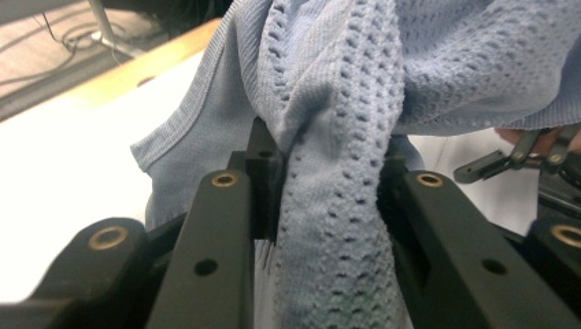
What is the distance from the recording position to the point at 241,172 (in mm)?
83

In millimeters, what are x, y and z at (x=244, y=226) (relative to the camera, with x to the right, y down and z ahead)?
(-10, 13, 64)

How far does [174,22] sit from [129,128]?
1733 mm

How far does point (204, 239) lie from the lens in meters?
0.061

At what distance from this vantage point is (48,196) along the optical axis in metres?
0.288

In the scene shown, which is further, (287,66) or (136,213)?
(136,213)

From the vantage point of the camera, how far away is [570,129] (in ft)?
0.746

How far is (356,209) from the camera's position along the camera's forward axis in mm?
75

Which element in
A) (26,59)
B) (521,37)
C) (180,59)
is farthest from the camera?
(26,59)

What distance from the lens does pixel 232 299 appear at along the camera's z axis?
0.049 meters

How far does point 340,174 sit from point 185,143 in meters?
0.086

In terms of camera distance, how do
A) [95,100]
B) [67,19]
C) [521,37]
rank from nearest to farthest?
[521,37] → [95,100] → [67,19]

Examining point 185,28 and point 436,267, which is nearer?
point 436,267

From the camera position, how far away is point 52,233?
26.4 centimetres

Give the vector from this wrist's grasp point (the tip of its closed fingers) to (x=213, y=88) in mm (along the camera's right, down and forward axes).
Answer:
(-36, -26, 12)

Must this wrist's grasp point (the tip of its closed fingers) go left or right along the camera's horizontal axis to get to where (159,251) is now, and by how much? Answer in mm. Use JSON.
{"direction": "left", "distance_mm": 37}

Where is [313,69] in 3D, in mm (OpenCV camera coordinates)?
(6, -25, 79)

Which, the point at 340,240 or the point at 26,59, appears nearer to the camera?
the point at 340,240

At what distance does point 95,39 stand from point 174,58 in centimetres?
166.1

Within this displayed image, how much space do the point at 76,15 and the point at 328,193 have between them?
99.04 inches

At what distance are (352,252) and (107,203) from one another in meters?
0.289

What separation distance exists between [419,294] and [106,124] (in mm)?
394

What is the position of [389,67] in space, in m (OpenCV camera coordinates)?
(0.027, -0.026, 0.080)

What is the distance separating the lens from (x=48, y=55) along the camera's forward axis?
160.6 centimetres

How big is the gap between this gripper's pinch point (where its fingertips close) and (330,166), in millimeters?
30

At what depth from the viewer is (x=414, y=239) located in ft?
0.250

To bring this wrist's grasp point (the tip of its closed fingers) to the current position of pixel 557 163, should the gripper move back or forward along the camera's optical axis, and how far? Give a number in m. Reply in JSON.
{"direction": "forward", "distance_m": 0.115}
